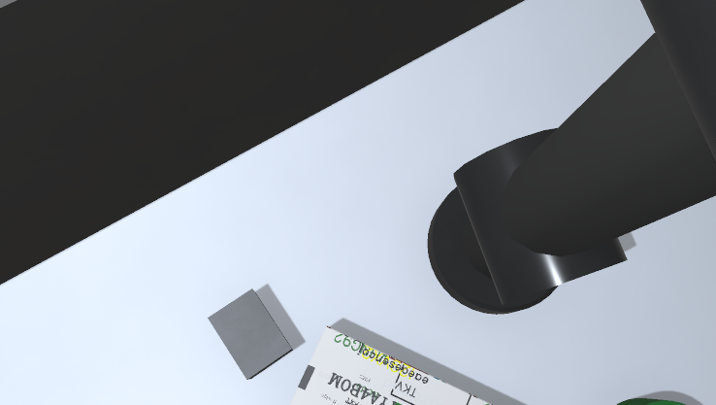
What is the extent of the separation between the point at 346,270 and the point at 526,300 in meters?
0.163

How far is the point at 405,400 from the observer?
0.553 m

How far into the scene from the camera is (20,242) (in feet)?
2.972

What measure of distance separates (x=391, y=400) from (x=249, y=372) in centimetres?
11.8

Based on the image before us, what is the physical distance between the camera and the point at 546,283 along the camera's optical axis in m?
0.466

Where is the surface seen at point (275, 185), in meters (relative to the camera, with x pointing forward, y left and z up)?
(0.645, 0.078, 0.015)

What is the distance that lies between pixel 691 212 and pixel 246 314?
17.29 inches

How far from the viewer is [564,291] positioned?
63.9 centimetres

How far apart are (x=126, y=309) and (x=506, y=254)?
34.0cm

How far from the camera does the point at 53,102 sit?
651 mm

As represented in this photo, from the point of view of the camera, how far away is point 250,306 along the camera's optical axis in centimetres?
57.5

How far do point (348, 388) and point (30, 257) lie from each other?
0.622 meters

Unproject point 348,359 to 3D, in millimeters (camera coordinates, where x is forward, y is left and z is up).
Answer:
(558, 7, -128)

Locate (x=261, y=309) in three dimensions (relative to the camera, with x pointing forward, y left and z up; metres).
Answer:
(0.575, 0.081, -0.089)

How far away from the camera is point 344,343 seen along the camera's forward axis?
0.560m

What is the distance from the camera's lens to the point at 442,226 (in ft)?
2.002

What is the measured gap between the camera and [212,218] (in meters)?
0.634
